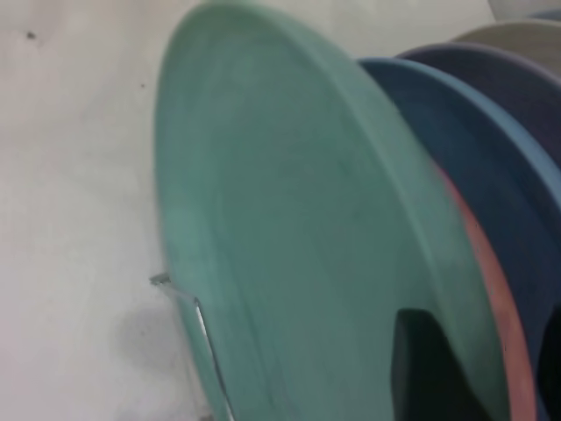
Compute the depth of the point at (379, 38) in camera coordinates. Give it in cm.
39.8
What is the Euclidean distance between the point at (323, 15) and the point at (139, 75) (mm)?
141
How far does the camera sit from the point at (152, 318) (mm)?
315
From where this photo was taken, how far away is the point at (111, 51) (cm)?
33.3
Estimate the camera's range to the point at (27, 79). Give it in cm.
31.5
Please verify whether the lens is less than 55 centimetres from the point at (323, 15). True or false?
true
